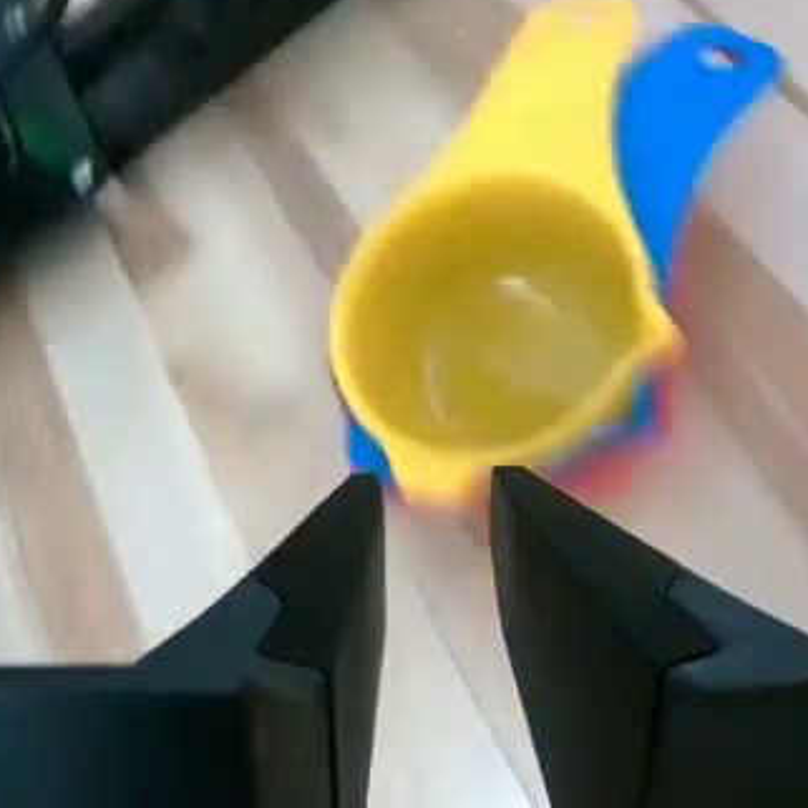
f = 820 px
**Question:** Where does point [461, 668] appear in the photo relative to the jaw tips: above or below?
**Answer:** below

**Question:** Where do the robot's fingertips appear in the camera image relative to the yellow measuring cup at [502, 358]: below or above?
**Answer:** below

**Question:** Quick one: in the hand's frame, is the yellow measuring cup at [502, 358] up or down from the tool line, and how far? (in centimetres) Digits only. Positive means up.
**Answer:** -2.6

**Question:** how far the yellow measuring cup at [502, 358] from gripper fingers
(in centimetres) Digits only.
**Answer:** 13.8

